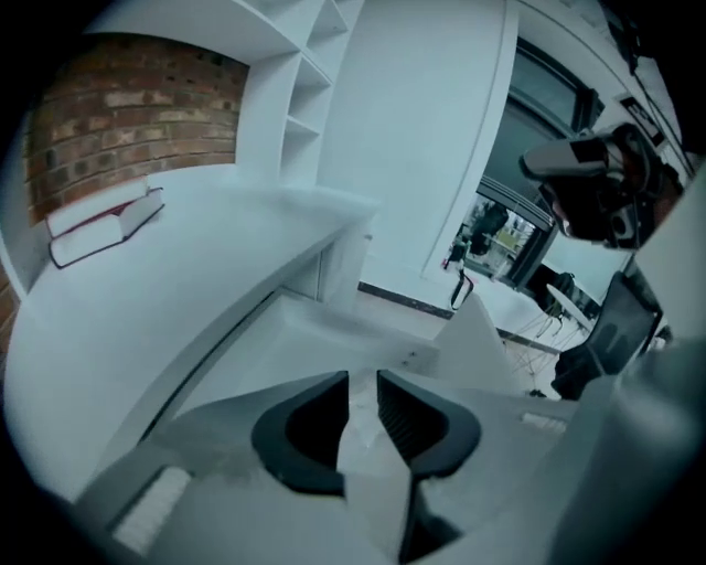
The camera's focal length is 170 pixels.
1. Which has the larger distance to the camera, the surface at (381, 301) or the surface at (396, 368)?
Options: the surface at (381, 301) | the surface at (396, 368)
the surface at (381, 301)
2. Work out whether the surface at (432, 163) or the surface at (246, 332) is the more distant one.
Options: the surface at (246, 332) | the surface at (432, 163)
the surface at (432, 163)
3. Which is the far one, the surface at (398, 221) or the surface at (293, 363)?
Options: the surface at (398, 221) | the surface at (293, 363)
the surface at (398, 221)
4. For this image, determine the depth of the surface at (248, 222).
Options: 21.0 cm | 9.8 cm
21.0 cm
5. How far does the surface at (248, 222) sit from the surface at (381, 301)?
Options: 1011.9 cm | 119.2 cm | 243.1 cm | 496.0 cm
119.2 cm
